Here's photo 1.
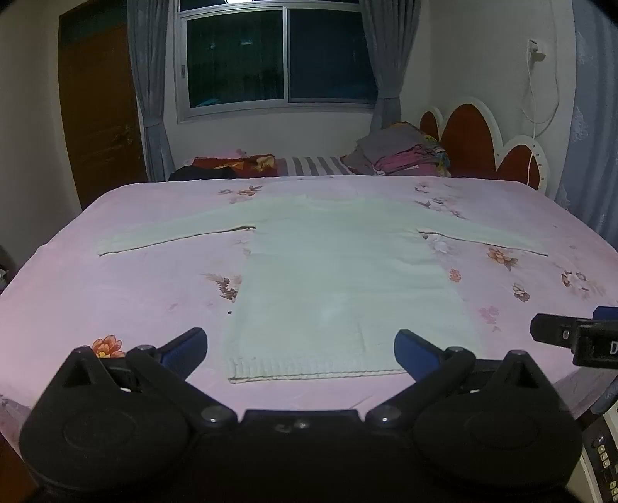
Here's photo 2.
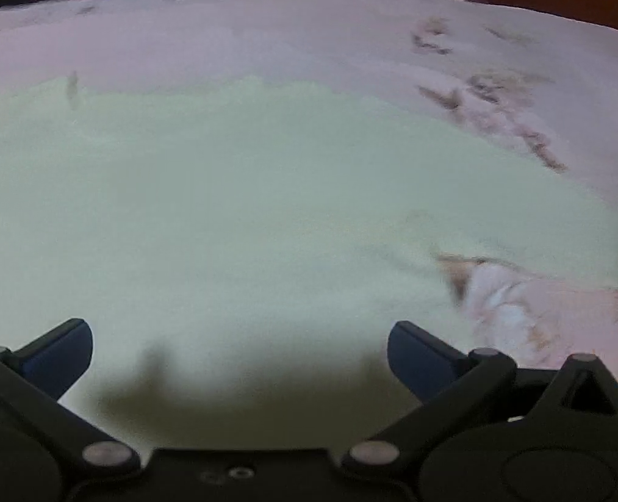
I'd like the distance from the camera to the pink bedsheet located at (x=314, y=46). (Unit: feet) 1.4 ft
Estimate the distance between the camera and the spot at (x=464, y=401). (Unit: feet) 0.3 ft
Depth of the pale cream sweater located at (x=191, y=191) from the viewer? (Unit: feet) 0.9 ft
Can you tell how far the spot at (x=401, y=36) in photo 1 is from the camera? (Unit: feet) 5.5 ft
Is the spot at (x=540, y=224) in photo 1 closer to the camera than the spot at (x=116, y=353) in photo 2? no
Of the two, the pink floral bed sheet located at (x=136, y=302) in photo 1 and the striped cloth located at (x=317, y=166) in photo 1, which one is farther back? the striped cloth
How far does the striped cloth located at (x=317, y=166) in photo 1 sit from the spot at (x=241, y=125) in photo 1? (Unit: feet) 2.4 ft
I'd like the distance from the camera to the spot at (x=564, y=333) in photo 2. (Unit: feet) 0.9 ft
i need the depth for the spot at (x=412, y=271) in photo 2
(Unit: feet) 0.9 ft
